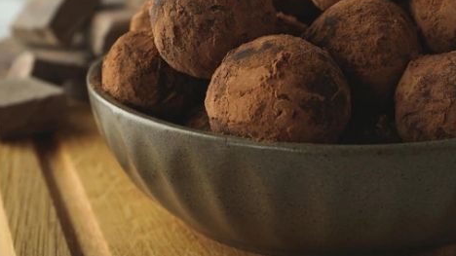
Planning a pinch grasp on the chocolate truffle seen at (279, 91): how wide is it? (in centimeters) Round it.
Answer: 4
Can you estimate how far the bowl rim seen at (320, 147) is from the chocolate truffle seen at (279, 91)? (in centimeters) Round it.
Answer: 2
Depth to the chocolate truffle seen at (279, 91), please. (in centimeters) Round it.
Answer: 32
